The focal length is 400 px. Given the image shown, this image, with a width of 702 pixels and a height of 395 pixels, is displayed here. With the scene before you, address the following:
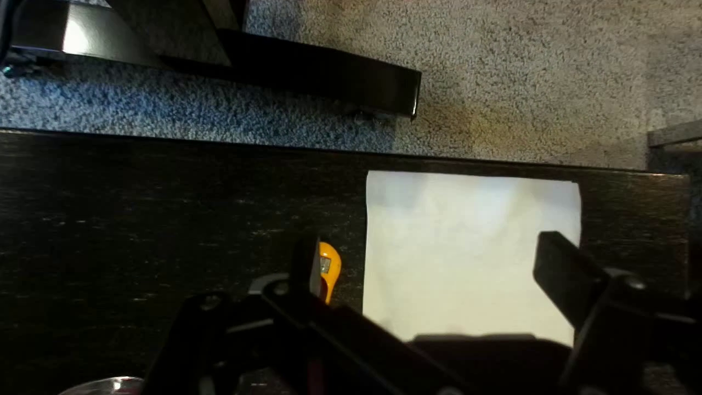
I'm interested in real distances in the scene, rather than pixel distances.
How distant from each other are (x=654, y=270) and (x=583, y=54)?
0.575m

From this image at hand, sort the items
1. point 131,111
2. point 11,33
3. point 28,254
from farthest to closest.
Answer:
point 131,111
point 11,33
point 28,254

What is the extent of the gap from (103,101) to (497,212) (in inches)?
25.67

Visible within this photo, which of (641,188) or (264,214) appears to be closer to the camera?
(264,214)

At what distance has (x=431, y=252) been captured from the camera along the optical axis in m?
0.294

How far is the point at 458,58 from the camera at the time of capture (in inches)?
28.18

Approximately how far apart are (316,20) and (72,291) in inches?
22.50

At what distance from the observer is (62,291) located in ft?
0.873

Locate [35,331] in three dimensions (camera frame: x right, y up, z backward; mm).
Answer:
(-209, -86, -264)

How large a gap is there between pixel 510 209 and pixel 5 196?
0.350m

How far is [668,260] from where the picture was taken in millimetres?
319

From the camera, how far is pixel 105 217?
0.885 ft

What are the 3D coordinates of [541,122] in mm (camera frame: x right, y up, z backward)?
(341, 142, -732)

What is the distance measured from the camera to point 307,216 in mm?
283

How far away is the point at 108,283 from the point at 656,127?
0.914 meters

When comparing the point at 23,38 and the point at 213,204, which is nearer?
the point at 213,204

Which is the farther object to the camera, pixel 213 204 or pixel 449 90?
pixel 449 90

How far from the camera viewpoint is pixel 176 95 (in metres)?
0.672

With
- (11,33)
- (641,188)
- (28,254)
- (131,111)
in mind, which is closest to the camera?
(28,254)

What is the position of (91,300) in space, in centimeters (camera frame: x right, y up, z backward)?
(-17.4, -6.7, -26.7)

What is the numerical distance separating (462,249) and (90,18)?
1.876 ft

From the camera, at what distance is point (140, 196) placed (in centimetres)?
27.2

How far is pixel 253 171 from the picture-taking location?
0.918 ft
